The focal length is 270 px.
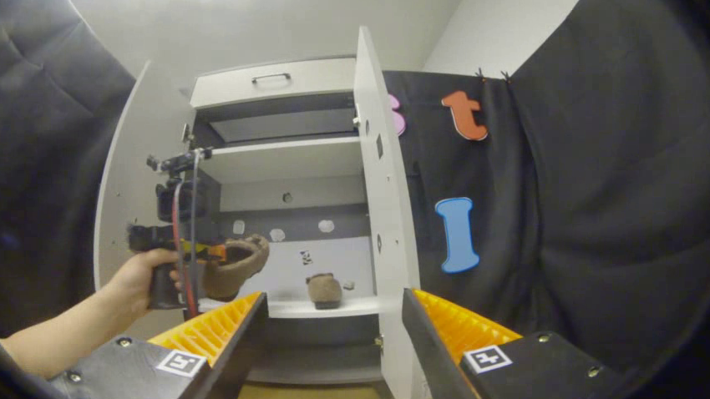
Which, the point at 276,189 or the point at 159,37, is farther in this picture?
the point at 159,37

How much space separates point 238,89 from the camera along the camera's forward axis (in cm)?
66.5

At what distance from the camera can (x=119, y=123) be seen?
1.099 feet

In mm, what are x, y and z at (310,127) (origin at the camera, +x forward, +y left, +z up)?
(902, 156, 289)

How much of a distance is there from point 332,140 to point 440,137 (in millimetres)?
543

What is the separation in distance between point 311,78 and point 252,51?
62.47 inches

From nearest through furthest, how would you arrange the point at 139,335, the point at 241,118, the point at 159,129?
the point at 139,335 → the point at 159,129 → the point at 241,118

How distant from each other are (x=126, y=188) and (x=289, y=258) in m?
0.567

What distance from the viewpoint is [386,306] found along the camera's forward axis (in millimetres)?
461

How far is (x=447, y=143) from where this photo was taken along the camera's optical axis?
1022mm

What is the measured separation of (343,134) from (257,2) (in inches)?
56.19

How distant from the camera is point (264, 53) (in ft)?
5.931

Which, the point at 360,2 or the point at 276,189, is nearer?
the point at 276,189

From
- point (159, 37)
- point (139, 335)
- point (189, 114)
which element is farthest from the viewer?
point (159, 37)

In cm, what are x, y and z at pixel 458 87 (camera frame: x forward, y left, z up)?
(110.7, -50.4, 59.4)

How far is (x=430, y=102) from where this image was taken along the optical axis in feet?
3.507

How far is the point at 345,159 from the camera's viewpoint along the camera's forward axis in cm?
79.3

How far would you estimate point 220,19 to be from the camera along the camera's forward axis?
4.373 feet

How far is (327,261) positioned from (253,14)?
191.6 cm

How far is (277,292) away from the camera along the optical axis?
31.29 inches

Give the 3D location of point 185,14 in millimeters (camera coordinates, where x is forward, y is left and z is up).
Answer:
(1162, 1169, 1474)

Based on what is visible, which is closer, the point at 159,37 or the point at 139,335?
the point at 139,335

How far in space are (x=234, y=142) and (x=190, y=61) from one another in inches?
62.10
